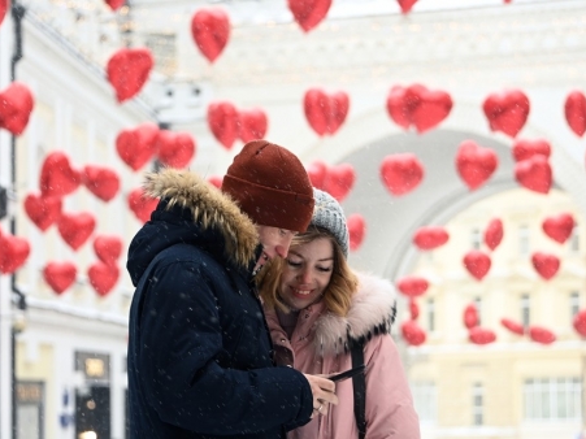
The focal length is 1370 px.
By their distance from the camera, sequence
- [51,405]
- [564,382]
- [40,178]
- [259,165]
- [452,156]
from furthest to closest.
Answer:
[564,382] → [452,156] → [51,405] → [40,178] → [259,165]

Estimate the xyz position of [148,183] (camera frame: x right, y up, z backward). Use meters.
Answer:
(-0.31, 0.08, -2.93)

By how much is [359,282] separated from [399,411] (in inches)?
14.9

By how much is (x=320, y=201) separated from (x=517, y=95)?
1100 centimetres

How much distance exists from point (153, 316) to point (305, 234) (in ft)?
2.66

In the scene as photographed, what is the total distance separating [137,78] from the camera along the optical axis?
12.9 metres

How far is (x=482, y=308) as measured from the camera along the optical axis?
150ft

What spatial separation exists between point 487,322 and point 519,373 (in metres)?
2.60

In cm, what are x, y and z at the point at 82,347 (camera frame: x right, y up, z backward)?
(-287, -175, -1873)

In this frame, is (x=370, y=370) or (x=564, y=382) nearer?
(x=370, y=370)

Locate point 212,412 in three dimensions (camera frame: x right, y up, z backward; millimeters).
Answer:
(-157, -375, -2668)

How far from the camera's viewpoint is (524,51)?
19.2 meters

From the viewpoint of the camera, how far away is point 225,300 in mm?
2759

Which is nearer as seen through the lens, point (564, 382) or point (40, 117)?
point (40, 117)

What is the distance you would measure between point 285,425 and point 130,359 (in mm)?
354

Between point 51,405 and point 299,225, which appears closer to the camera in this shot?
point 299,225

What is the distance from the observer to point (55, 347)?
1751 centimetres

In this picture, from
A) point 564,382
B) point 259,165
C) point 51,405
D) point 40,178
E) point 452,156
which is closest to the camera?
point 259,165

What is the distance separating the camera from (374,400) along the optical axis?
3.30m

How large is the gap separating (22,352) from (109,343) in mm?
3774

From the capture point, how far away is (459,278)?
45639 mm

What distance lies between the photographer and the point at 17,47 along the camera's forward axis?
16.0 m

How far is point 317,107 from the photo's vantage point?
1433 centimetres
